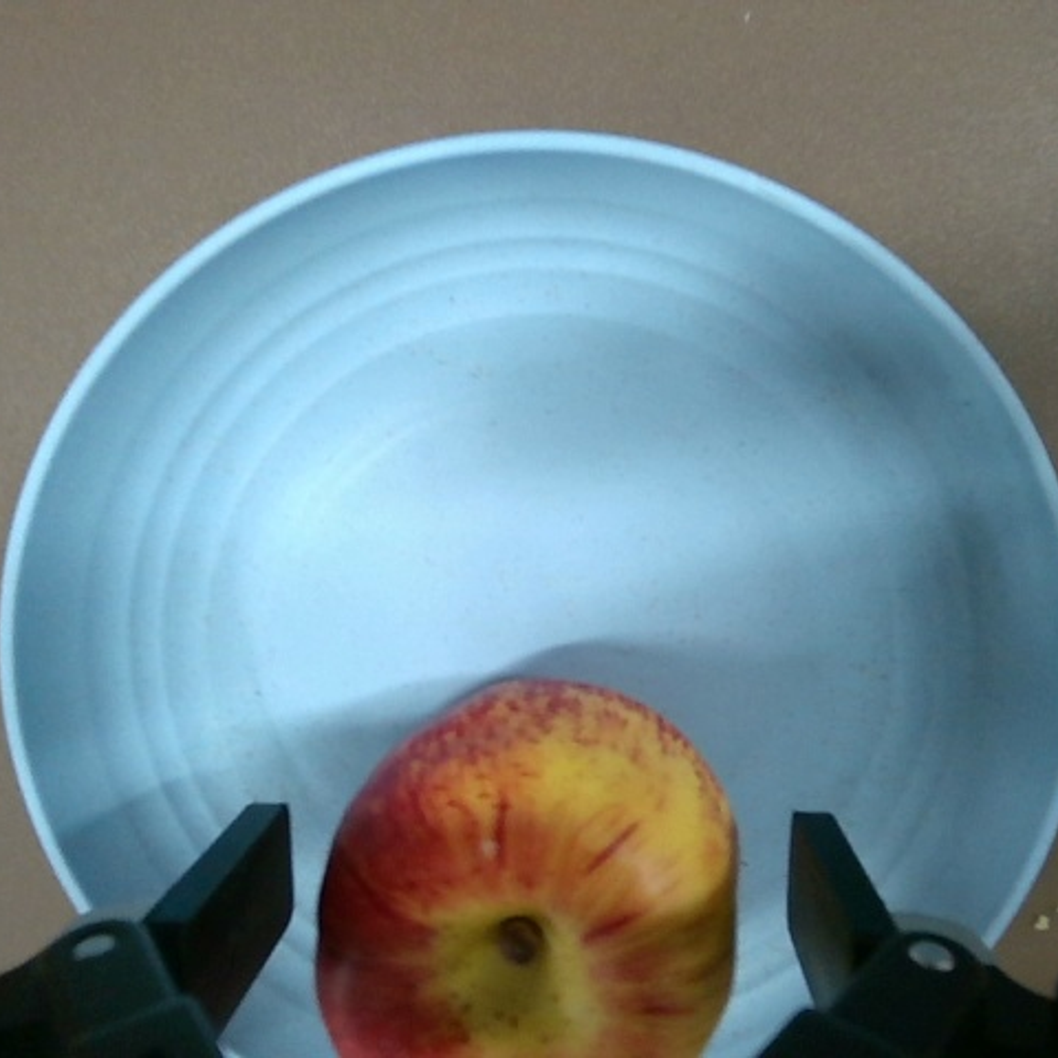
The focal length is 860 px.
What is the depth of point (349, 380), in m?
0.16
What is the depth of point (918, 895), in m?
0.17
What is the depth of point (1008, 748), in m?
0.16
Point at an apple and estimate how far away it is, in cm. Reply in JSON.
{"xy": [527, 873], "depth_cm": 12.3}
